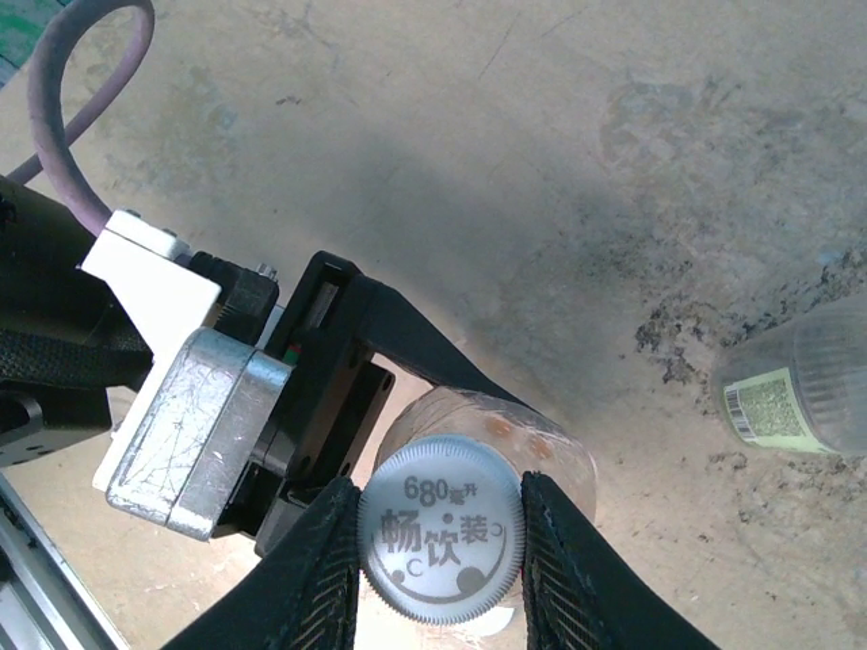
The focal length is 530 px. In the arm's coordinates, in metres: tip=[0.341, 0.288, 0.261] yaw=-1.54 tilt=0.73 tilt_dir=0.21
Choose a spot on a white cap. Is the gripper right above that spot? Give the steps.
White cap: pixel (440, 546)
Spot straight below the gripper: (441, 502)
Offset right in the image ≈ 0.001 m
Offset up in the image ≈ -0.006 m
Image right, in the arm's axes = (cos(yaw), sin(yaw)) = (cos(-1.54), sin(-1.54)) = (0.031, -1.000)
Image up, in the arm's axes = (-sin(yaw), cos(yaw)) = (1.000, 0.031)
Move = offset right × image right + offset up × image up = 0.001 × (0.031, -1.000) + (-0.006) × (1.000, 0.031) = (-0.006, -0.001) m
New position = tip + move = (0.341, 0.288) + (-0.006, -0.001) = (0.335, 0.287) m
Distance to move = √((-0.006)² + (-0.001)²) = 0.006 m
Lined up (within 0.02 m)? 0.006 < 0.02, so yes
